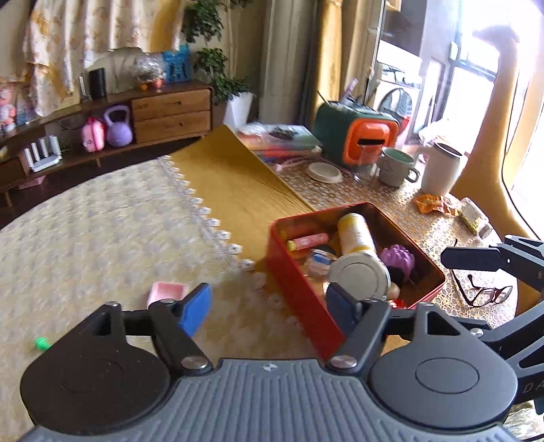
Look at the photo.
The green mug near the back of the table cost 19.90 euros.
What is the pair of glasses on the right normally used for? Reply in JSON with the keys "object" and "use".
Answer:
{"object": "glasses", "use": "helping someone see more clearly"}
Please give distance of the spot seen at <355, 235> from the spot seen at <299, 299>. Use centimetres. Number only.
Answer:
12.6
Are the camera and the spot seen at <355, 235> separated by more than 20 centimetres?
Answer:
Yes.
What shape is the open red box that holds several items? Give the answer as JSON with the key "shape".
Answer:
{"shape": "rectangular"}
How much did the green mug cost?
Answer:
19.90 euros
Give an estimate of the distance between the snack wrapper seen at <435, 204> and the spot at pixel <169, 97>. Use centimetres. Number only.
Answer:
147.2
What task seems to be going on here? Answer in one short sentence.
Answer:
Small items seem to be getting tidied from the table into a box.
